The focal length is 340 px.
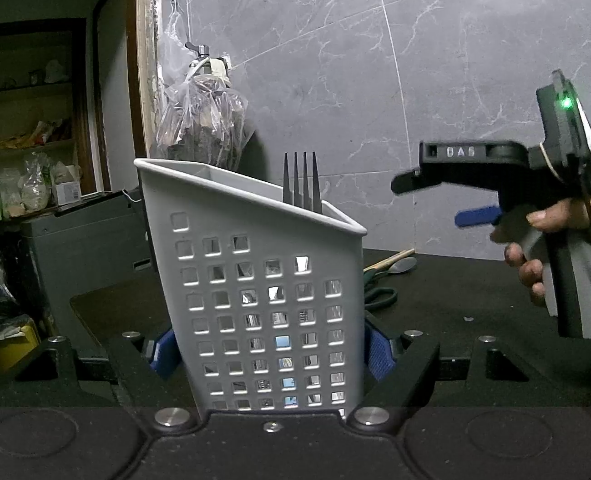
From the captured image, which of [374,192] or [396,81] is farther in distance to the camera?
[374,192]

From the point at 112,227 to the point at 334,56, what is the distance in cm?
95.3

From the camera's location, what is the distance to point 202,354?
121mm

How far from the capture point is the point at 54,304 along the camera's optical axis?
938 mm

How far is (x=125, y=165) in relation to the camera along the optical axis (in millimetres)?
1461

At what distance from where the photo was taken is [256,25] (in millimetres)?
688

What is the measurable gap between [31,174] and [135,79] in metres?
1.221

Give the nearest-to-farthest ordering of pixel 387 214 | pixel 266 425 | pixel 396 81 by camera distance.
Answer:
pixel 266 425
pixel 396 81
pixel 387 214

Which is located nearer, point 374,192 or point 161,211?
point 161,211

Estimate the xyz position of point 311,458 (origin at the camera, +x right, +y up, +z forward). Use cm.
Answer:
(0.3, -3.8, 5.1)

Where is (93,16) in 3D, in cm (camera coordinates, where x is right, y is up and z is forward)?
(-121.2, 138.4, 148.4)

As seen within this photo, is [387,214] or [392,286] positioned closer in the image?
[392,286]

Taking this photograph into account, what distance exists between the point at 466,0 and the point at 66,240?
1254 millimetres

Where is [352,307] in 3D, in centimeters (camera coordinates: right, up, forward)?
(2.1, -2.4, 12.0)

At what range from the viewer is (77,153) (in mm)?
1658

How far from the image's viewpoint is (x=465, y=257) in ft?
1.691

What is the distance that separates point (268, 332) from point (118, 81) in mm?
1677

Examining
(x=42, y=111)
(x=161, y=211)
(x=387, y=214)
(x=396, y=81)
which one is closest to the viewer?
(x=161, y=211)

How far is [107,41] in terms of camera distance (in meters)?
1.388

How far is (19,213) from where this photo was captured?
1.429 m

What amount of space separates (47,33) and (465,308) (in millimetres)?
2419

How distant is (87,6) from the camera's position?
1.463m

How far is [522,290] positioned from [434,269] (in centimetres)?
14.8
